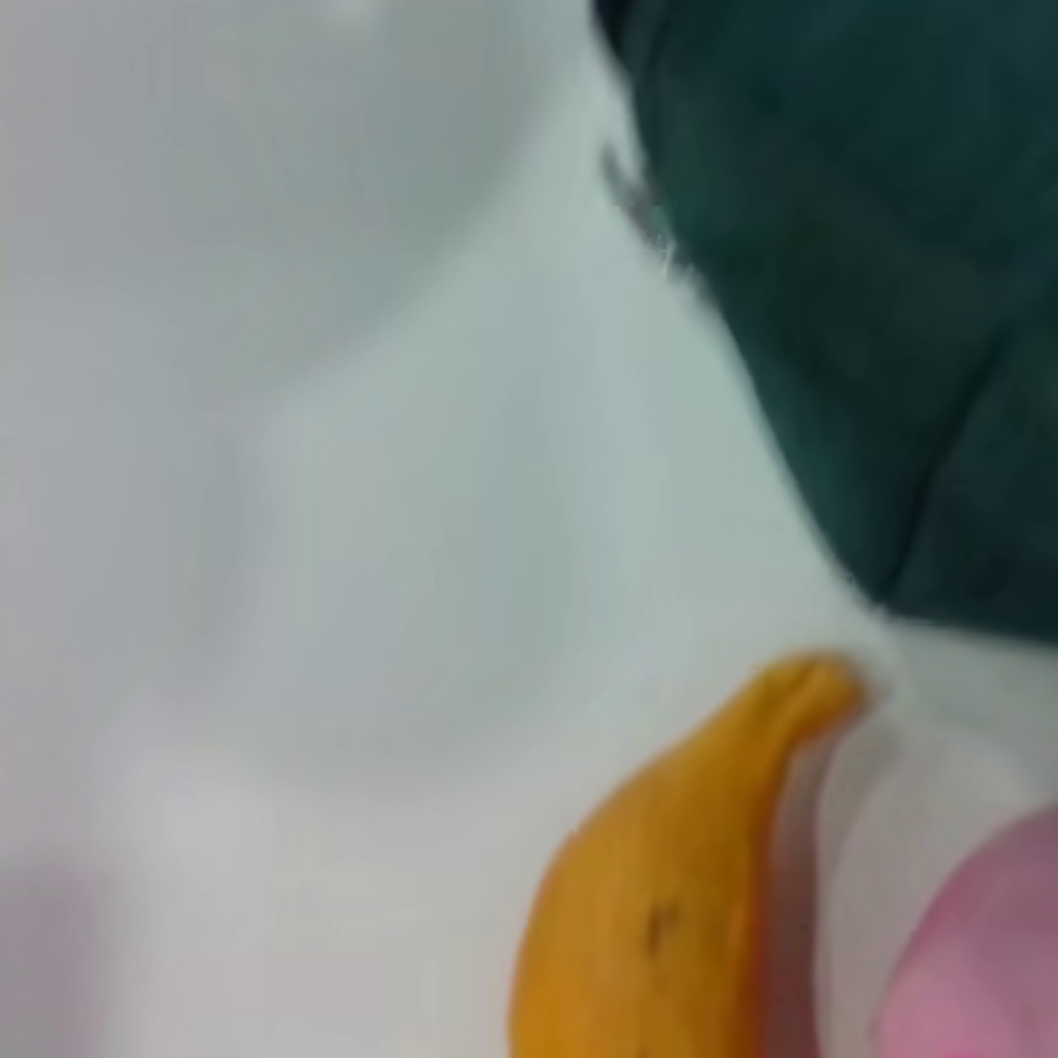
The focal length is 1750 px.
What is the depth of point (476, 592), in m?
0.295
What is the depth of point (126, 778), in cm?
29.2
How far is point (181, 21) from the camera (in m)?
0.334
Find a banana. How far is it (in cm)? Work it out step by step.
Position in the image: (639, 966)
Opposite edges: (553, 866), (767, 915)
Span in pixels = sqrt((767 - 553)^2 + (915 - 866)^2) = 220 px
Real span: about 3.1 cm
Depth = focal length * real span / span in pixels = 1750 * 3.1 / 220 = 24.7 cm
